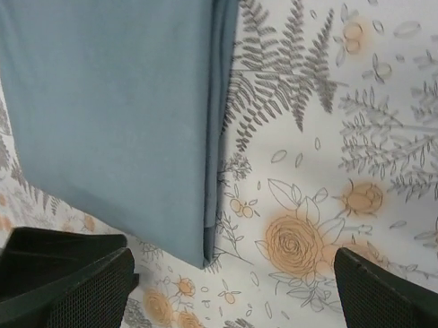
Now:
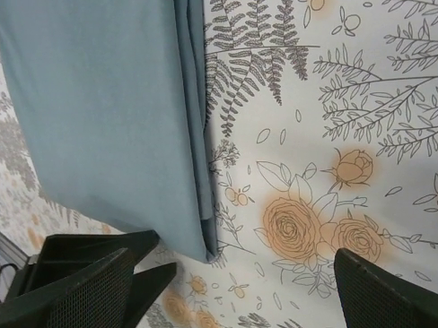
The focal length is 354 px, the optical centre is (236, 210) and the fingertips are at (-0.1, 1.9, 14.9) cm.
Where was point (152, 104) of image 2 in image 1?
[171, 110]
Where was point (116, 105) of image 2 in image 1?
[128, 103]
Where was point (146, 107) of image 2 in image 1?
[163, 112]
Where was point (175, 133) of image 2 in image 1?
[192, 143]
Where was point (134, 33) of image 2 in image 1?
[162, 39]
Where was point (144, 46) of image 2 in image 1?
[172, 53]
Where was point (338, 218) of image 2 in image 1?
[342, 241]
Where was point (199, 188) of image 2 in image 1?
[207, 197]
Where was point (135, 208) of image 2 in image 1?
[133, 207]
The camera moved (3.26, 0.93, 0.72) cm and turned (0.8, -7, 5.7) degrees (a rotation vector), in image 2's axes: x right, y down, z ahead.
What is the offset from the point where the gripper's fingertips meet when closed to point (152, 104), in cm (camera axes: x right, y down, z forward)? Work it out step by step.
Same point in image 1: (171, 110)
Lens distortion: small
With the camera's turn undone = (171, 110) rotated by (-0.8, 7, -5.7) degrees = (206, 122)
Shift in x = 206 − 152 = 54 px
Pixels from centre = 206 − 236 = -30 px
Depth = (focal length × move right − pixels from centre × move ahead) ÷ shift = (354 × 3.26 − (-30) × 0.72) ÷ 54 = (1154.04 − (-21.6)) ÷ 54 = 1175.64 ÷ 54 = 21.8 cm
Right of the camera = (x − centre x) × depth ÷ focal length = (152 − 236) × 21.8 ÷ 354 = -5.2 cm
Down from the camera = (y − centre y) × depth ÷ focal length = (104 − 210) × 21.8 ÷ 354 = -6.5 cm
From the fingertips = (right, down, depth) − fingertips = (-5.2, -6.5, 21.8) − (-0.1, 1.9, 14.9) = (-5.1, -8.4, 6.9) cm
Between the fingers? no
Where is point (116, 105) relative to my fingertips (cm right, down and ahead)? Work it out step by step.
Same point in image 1: (128, 103)
Lens distortion: small
With the camera's turn undone = (128, 103) rotated by (-0.8, 7, -5.7) degrees = (165, 120)
Shift in x = 165 − 116 = 49 px
Pixels from centre = 165 − 236 = -71 px
Depth = (focal length × move right − pixels from centre × move ahead) ÷ shift = (354 × 3.26 − (-71) × 0.72) ÷ 49 = (1154.04 − (-51.12)) ÷ 49 = 1205.16 ÷ 49 = 24.6 cm
Right of the camera ≈ -8.4 cm
Down from the camera ≈ -7.4 cm
From the fingertips = (right, down, depth) − fingertips = (-8.4, -7.4, 24.6) − (-0.1, 1.9, 14.9) = (-8.3, -9.3, 9.7) cm
Between the fingers? no
